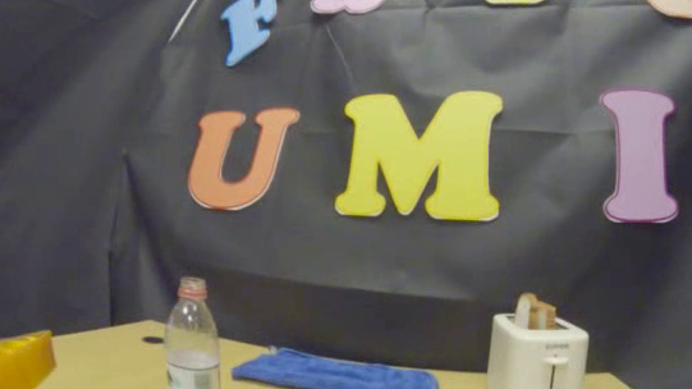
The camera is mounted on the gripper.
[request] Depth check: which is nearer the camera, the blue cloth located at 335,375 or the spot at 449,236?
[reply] the blue cloth located at 335,375
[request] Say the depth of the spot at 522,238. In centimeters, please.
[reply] about 69.4 cm
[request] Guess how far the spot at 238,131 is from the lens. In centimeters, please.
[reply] about 106.5 cm
